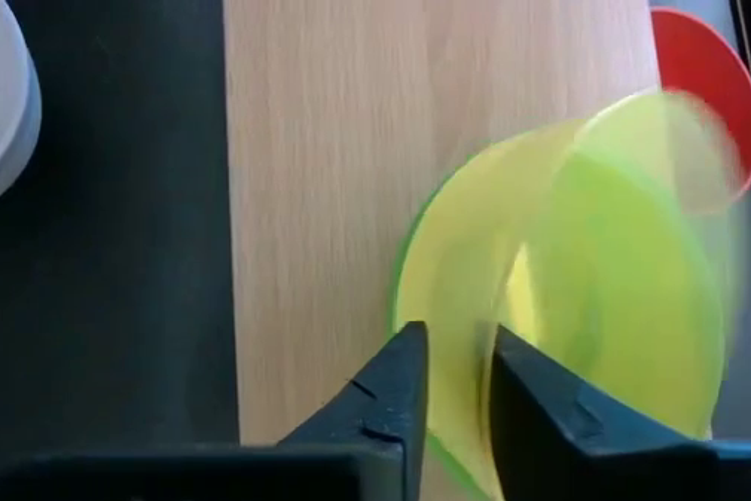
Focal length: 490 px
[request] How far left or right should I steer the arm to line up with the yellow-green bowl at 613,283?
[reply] 4.5 centimeters to the right
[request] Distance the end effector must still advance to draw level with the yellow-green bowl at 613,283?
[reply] Roughly 3.2 centimeters
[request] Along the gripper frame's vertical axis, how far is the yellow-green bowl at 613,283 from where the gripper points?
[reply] 0.4 centimeters up
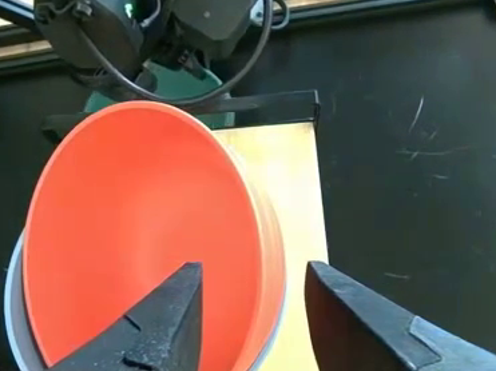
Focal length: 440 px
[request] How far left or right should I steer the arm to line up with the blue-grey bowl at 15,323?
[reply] 11.7 centimeters to the left
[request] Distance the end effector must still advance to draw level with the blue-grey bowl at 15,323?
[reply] Roughly 9.4 centimeters
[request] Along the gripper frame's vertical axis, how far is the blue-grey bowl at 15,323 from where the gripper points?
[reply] 7.5 centimeters down
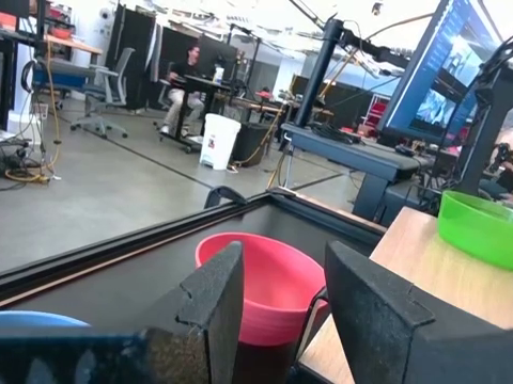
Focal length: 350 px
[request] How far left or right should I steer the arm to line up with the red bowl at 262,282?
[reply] 0.1 centimeters to the left
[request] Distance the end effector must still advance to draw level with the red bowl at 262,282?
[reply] Roughly 26.8 centimeters
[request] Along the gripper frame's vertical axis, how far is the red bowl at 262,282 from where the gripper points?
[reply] 19.0 centimeters down
